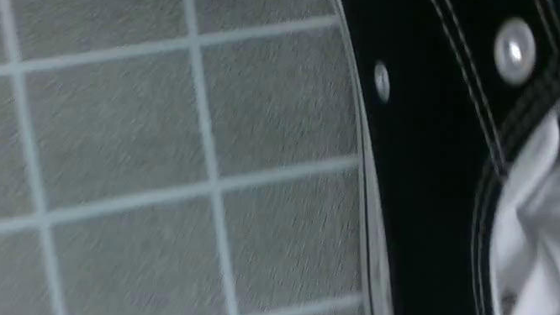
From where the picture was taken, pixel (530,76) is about fourteen centimetres away.
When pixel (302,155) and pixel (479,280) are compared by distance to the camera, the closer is pixel (479,280).
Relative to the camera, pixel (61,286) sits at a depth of twenty centimetres.
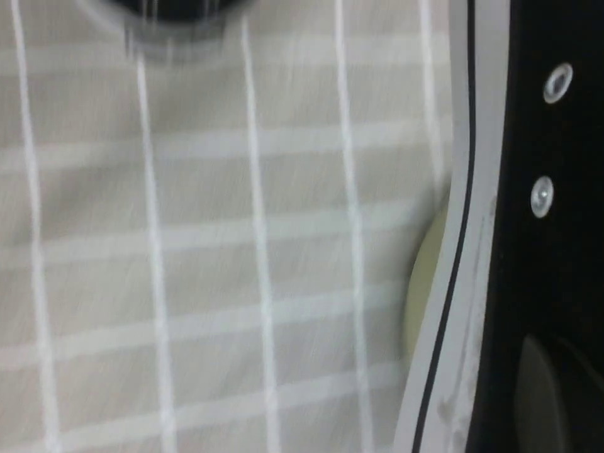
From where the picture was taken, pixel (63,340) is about twenty-six centimetres away.
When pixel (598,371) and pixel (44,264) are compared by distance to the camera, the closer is pixel (598,371).
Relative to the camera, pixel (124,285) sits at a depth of twenty-seven centimetres.
